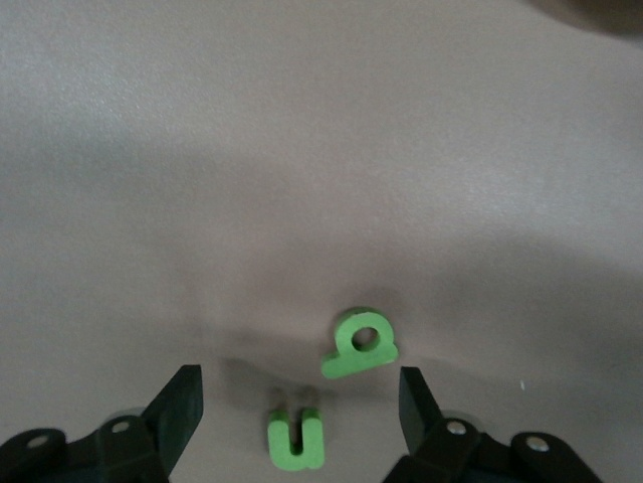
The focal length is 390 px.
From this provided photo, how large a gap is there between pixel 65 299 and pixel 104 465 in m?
0.094

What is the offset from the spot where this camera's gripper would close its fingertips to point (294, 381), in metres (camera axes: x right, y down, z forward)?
(-0.002, -0.004, 0.002)

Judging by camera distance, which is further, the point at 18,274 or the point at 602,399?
the point at 602,399

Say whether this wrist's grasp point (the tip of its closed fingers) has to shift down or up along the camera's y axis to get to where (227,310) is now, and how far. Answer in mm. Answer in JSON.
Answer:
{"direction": "up", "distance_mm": 36}

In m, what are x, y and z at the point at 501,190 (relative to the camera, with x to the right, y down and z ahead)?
(0.073, -0.023, 0.160)

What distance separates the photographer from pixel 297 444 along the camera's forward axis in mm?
170

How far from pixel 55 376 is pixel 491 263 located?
0.620ft

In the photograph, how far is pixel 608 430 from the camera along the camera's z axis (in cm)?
17.7

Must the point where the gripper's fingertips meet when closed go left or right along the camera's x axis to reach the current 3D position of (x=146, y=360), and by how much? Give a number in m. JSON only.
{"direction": "left", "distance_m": 0.064}

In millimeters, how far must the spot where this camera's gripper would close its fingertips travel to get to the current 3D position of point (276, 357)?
18

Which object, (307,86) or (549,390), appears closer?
(307,86)

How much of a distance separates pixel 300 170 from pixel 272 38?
0.166 feet

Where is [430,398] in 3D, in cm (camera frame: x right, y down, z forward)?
(3.5, 5.0, 12.7)

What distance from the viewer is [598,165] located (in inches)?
6.32

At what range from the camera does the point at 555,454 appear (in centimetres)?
9.6

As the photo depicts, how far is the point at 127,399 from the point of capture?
164 mm

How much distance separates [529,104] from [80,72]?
17.5 centimetres

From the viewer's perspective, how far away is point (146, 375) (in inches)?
6.42

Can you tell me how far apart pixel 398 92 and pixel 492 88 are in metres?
0.038

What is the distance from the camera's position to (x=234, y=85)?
0.488 ft

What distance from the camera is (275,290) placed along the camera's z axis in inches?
6.33

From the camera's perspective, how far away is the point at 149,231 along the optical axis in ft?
0.509

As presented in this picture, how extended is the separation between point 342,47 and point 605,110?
0.110 meters

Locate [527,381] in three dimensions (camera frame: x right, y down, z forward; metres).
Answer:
(0.090, 0.060, 0.172)
